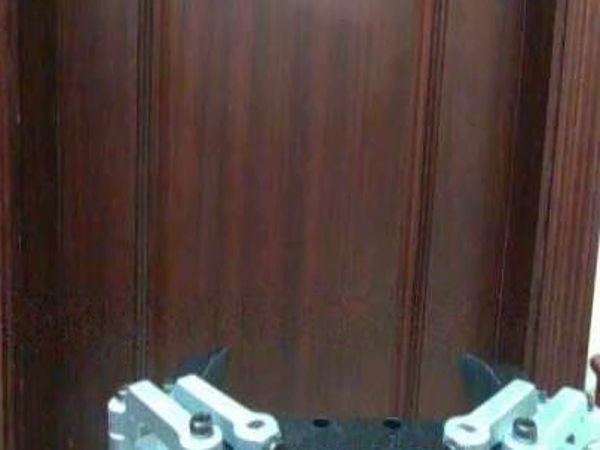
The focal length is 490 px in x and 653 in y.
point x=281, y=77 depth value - 69.9 centimetres.
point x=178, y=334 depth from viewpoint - 74.4 centimetres.
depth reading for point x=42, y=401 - 70.5 centimetres.
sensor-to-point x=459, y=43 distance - 69.0 centimetres.
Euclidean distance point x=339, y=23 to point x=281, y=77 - 10.3 centimetres.
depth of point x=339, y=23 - 69.0 centimetres.
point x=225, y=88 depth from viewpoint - 70.1 centimetres.
